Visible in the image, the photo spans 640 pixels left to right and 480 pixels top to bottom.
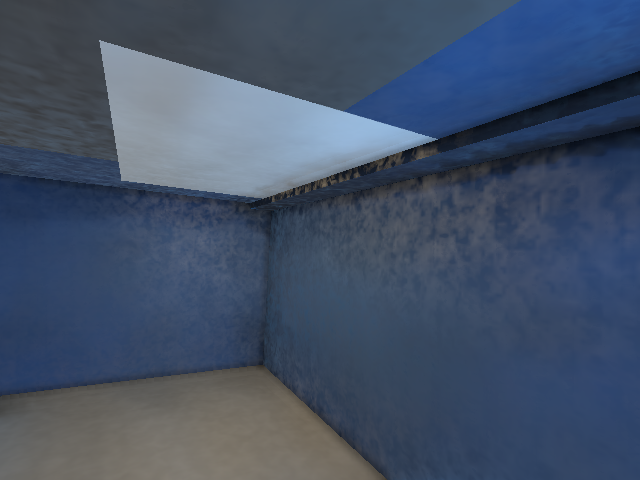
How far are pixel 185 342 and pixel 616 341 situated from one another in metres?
1.592

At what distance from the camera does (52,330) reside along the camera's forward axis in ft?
4.533

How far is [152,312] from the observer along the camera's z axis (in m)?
1.558

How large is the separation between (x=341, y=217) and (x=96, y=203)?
3.488 ft

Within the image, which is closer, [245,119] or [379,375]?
[245,119]

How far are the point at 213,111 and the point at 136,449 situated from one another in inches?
39.41

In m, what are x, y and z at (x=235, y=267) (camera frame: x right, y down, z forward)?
(-0.433, 0.141, 1.745)

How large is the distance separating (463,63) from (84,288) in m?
1.604

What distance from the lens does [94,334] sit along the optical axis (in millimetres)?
1450

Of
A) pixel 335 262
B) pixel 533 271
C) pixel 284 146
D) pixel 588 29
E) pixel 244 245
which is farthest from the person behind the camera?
pixel 244 245

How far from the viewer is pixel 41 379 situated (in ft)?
4.473

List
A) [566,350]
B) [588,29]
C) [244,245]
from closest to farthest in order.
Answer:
1. [588,29]
2. [566,350]
3. [244,245]

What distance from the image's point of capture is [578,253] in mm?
567

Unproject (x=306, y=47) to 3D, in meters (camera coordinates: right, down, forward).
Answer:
(-0.016, -0.229, 0.405)

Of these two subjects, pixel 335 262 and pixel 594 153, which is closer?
pixel 594 153

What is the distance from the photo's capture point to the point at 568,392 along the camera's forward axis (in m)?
0.566

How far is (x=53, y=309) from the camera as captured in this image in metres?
1.384

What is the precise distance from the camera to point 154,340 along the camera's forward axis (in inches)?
61.47

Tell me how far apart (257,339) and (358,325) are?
0.878 meters

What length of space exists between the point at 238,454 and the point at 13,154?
110.5 cm

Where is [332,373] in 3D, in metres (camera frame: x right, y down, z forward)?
(0.044, 0.472, 1.205)

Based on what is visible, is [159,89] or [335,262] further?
[335,262]

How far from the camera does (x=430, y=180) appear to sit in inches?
33.92
